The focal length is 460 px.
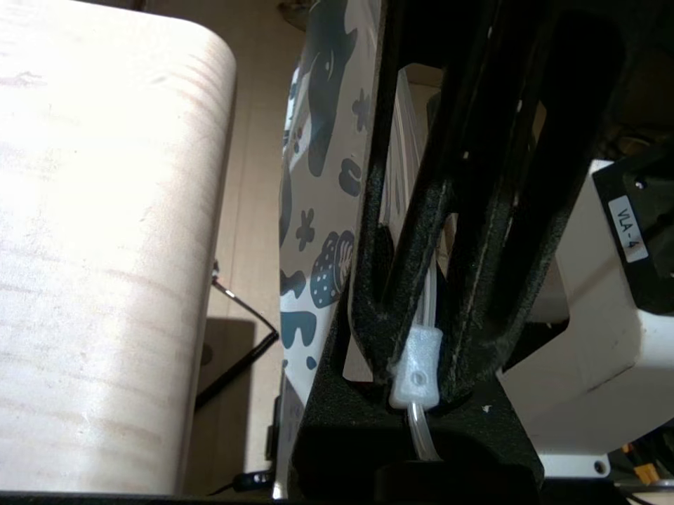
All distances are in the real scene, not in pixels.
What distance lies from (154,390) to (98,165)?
132 mm

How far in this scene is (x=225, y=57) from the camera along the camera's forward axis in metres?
0.348

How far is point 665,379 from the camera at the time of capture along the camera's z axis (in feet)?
0.771

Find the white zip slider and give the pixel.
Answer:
(418,364)

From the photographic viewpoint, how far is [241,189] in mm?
1268

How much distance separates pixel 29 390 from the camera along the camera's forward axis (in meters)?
0.195

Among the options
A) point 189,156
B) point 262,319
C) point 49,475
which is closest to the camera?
point 49,475

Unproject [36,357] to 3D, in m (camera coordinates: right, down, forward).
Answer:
(-0.132, 0.046, 0.202)

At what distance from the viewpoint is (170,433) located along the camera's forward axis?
213 millimetres

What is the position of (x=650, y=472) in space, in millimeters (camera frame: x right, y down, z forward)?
(278, 195, 388)

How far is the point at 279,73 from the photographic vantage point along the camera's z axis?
59.15 inches

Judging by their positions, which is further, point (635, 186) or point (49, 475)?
point (635, 186)

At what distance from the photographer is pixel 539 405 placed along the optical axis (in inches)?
11.88

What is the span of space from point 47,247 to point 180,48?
17.3 centimetres

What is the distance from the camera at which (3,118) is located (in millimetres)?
264

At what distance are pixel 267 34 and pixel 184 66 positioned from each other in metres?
1.413

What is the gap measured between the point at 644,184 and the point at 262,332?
87.4cm

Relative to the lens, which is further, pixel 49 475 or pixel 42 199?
pixel 42 199
